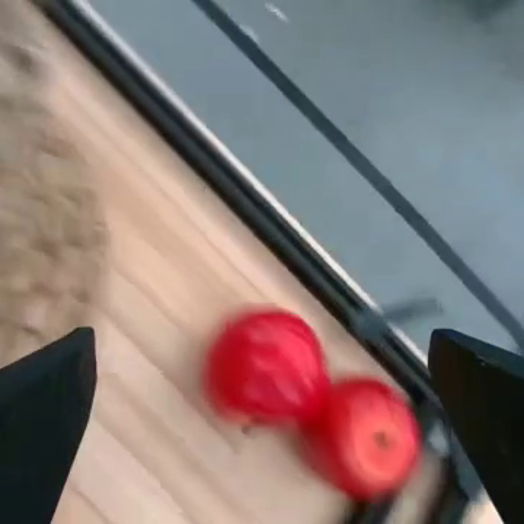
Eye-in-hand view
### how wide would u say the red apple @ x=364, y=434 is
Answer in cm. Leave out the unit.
6.6

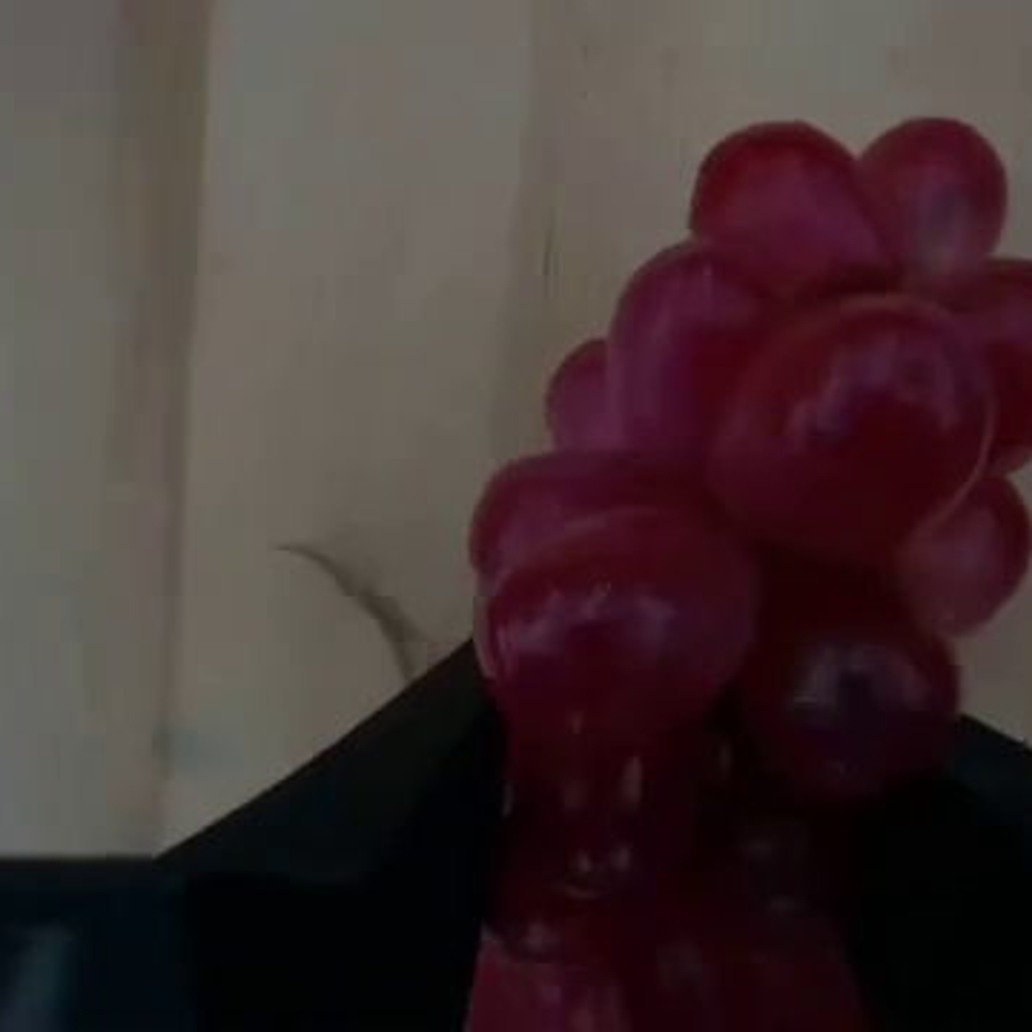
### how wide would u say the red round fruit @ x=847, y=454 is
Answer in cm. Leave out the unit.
2.1

